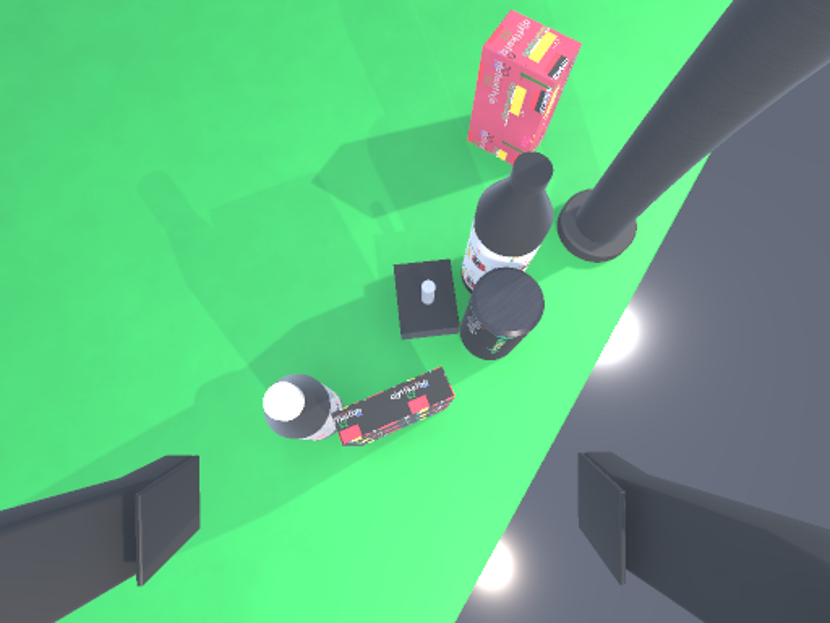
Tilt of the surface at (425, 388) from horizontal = 0 degrees
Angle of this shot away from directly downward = 16 degrees
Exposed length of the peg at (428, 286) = 4 cm
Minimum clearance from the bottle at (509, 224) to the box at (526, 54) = 12 cm
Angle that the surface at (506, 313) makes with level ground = 0 degrees
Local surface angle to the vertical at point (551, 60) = 90 degrees
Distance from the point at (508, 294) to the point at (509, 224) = 7 cm
